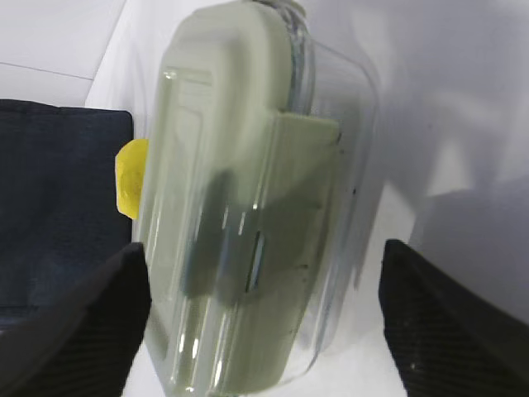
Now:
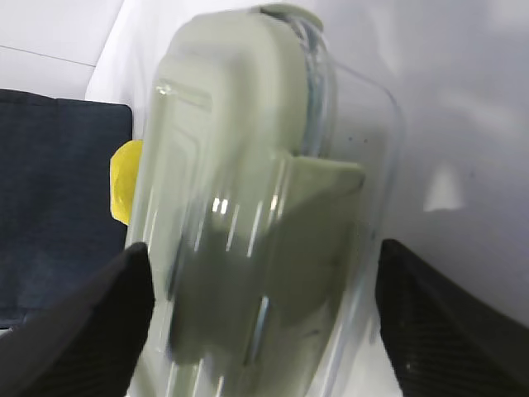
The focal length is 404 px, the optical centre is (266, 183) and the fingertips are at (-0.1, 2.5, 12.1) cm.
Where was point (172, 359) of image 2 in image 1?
[185, 294]
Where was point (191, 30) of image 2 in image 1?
[192, 22]
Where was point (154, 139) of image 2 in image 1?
[161, 123]
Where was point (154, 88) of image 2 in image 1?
[161, 75]
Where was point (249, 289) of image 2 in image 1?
[247, 228]
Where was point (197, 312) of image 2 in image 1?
[205, 254]
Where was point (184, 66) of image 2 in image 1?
[187, 53]
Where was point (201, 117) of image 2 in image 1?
[203, 92]
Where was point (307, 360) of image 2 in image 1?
[298, 292]
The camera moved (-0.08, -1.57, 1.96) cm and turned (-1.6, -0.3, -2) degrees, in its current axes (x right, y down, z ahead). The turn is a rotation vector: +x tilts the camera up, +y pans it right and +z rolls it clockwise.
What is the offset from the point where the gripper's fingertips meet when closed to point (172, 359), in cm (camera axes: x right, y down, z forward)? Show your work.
Same point in image 1: (185, 294)
Lens distortion: small
Without the rotation = (185, 294) rotated by (1.6, 0.3, 2) degrees = (184, 279)
Parallax in y = 279 − 359 = -80 px
Pixels from centre = 279 − 183 = 96 px
Depth = (focal length × move down − pixels from centre × move ahead) ÷ parallax = (404 × (-1.57) − 96 × 1.96) ÷ (-80) = (-634.28 − 188.16) ÷ (-80) = -822.44 ÷ (-80) = 10.3 cm
Right of the camera = (x − centre x) × depth ÷ focal length = (172 − 266) × 10.3 ÷ 404 = -2.4 cm
Down from the camera = (y − centre y) × depth ÷ focal length = (359 − 183) × 10.3 ÷ 404 = 4.5 cm
From the fingertips = (right, down, depth) − fingertips = (-2.4, 4.5, 10.3) − (-0.1, 2.5, 12.1) = (-2.3, 2.0, -1.8) cm
Would closing now pinch that exact spot? maybe
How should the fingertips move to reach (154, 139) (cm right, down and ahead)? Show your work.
Same point in image 1: (161, 123)
Lens distortion: small
Without the rotation = (161, 123) rotated by (1.6, 0.3, 2) degrees = (165, 108)
Parallax in y = 108 − 139 = -31 px
Pixels from centre = 108 − 183 = -75 px
Depth = (focal length × move down − pixels from centre × move ahead) ÷ parallax = (404 × (-1.57) − (-75) × 1.96) ÷ (-31) = (-634.28 − (-147)) ÷ (-31) = -487.28 ÷ (-31) = 15.7 cm
Right of the camera = (x − centre x) × depth ÷ focal length = (154 − 266) × 15.7 ÷ 404 = -4.4 cm
Down from the camera = (y − centre y) × depth ÷ focal length = (139 − 183) × 15.7 ÷ 404 = -1.7 cm
From the fingertips = (right, down, depth) − fingertips = (-4.4, -1.7, 15.7) − (-0.1, 2.5, 12.1) = (-4.3, -4.2, 3.6) cm
Would closing now pinch that exact spot? no
